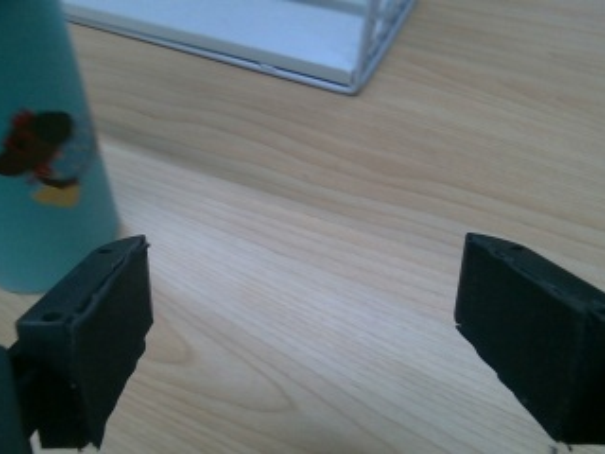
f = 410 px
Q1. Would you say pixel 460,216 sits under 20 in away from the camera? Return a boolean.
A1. true

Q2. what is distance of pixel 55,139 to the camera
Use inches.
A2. It's 4.7 in away.

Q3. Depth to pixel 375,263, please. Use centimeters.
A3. Roughly 18.2 cm from the viewpoint.

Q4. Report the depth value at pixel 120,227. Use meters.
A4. About 0.183 m from the camera.

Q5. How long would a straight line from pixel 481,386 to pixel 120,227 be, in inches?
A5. I'd say 6.3 in.

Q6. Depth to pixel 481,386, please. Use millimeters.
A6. I'd say 151 mm.

